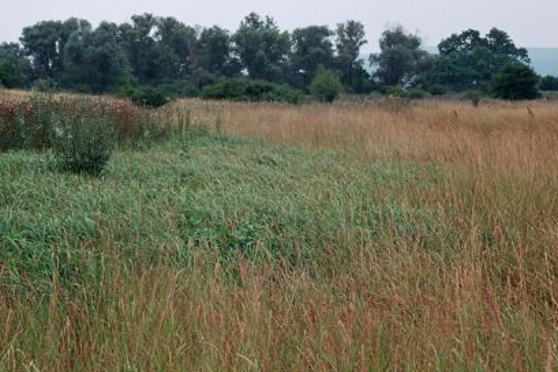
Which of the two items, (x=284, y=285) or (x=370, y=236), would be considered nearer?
(x=284, y=285)

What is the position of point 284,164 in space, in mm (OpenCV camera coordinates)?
(75, -295, 8043)

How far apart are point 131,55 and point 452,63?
31901 mm

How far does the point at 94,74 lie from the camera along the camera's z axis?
46810 millimetres

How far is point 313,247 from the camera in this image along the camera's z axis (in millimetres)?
4238

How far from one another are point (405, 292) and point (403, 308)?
8.8 inches

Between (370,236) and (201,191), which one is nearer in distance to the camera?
(370,236)

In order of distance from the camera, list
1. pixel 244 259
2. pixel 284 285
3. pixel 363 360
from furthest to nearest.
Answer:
pixel 244 259 > pixel 284 285 > pixel 363 360

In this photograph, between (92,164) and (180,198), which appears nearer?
(180,198)

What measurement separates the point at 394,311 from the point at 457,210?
2.51 m

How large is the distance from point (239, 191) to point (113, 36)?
5073cm

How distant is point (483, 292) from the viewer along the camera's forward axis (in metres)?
3.15

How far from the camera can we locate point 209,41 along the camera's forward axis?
56042mm

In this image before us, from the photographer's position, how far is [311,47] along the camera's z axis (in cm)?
5623

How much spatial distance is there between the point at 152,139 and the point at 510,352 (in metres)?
9.07

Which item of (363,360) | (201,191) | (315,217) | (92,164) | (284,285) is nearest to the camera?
(363,360)

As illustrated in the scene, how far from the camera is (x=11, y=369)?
2277mm

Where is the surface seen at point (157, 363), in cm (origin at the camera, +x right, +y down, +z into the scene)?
(-43, 63, 219)

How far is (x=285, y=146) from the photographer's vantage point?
1022cm

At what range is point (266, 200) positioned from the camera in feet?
17.7

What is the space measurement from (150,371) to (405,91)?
36914 mm

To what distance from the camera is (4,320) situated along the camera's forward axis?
2.79 m

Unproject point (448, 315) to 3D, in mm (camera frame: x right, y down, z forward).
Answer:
(679, 519, 2407)
